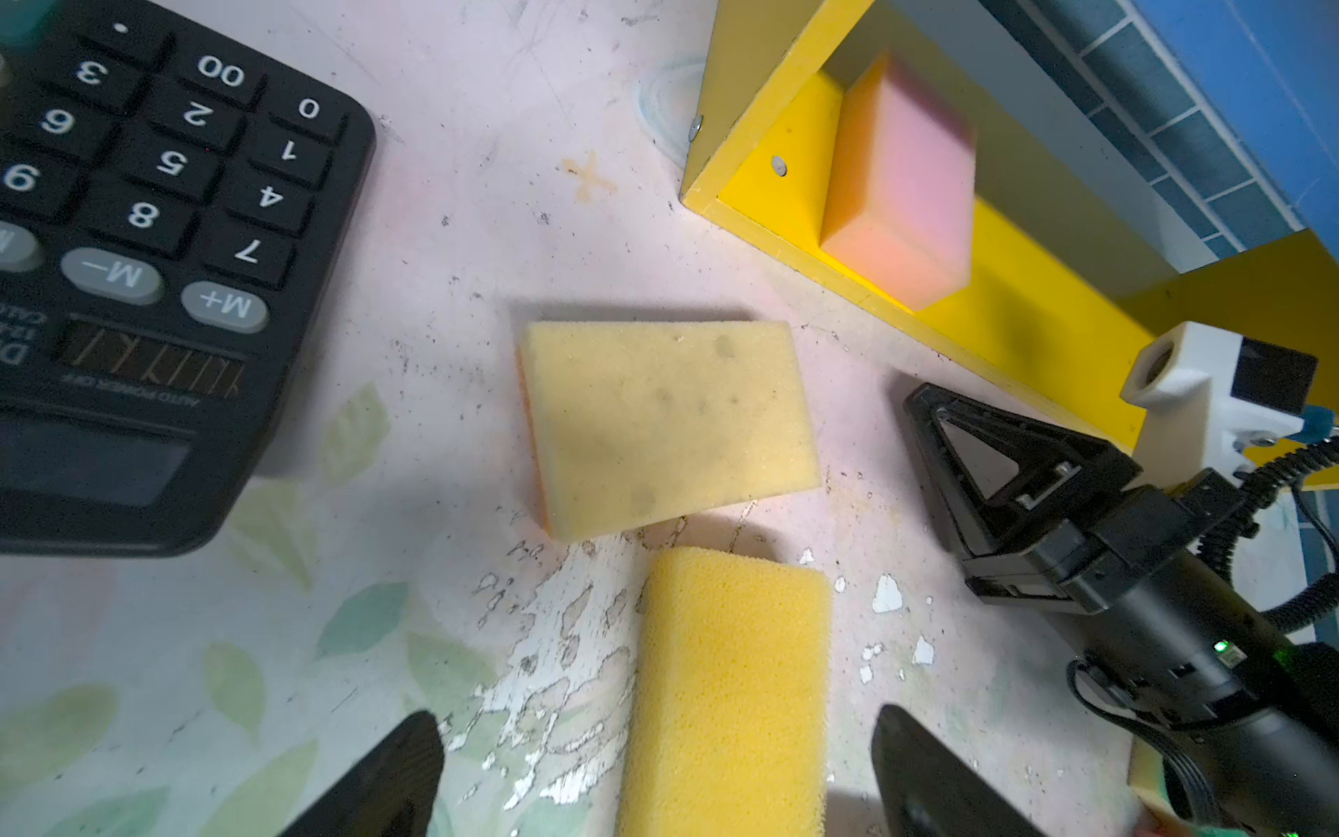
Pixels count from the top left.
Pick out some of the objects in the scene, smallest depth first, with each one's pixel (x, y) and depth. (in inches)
black calculator: [178, 198], 4.8 in
yellow sponge: [728, 731], 6.3 in
yellow sponge: [634, 425], 6.6 in
pink sponge: [899, 208], 8.5 in
yellow box: [758, 167], 8.8 in

